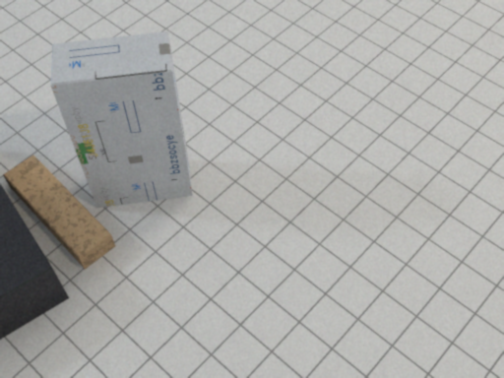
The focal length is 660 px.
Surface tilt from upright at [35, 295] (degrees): 0
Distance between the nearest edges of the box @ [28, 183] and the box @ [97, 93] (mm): 8
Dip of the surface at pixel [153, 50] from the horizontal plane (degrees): 0
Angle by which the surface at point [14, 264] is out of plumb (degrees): 90
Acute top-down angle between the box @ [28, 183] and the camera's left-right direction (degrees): 46
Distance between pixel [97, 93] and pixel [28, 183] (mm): 105
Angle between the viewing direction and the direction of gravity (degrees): 35
